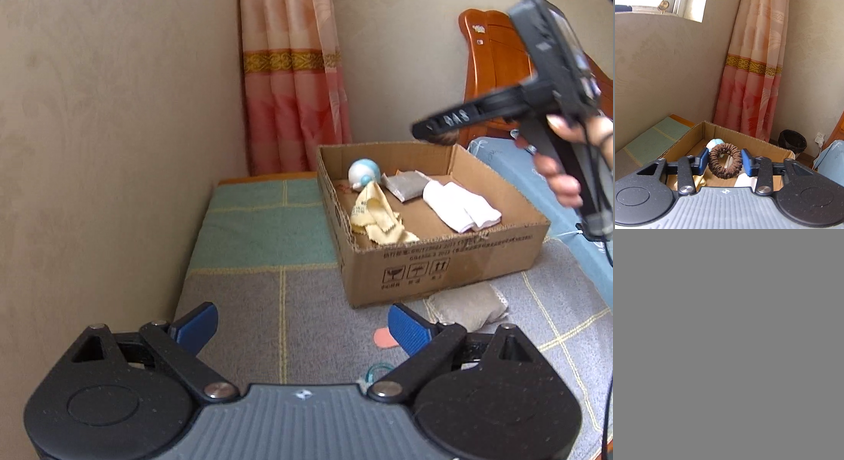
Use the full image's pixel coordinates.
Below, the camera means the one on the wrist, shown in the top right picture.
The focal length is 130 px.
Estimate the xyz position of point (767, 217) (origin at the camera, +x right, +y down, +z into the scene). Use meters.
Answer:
(0.013, 0.034, 0.032)

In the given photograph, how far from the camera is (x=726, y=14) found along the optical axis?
517 millimetres

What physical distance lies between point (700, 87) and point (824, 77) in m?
0.918

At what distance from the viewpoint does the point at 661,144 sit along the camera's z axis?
326 millimetres

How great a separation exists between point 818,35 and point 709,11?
0.831m

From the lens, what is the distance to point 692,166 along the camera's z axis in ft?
0.304

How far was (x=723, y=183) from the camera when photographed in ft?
0.819

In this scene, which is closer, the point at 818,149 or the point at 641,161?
the point at 641,161

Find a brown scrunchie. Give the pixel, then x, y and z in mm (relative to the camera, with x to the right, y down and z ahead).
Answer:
(725, 163), at (-10, 116, 295)

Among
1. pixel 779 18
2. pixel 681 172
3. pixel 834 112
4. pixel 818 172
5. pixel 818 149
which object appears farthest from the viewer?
pixel 818 149

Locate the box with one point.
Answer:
(748, 141)

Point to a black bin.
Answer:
(792,142)

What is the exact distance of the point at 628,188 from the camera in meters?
0.037

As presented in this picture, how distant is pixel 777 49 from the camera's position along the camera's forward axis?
61.4 centimetres

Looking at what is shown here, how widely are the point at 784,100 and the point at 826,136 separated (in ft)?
1.796

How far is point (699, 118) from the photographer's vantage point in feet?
2.250

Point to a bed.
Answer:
[843, 164]

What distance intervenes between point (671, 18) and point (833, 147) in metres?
1.162

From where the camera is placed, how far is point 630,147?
28.4 cm

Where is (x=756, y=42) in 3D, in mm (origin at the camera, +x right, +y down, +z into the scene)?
(138, -370, 594)

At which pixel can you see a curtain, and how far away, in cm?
[753, 79], 67.3 cm

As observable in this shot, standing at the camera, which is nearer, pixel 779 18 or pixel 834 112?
pixel 779 18
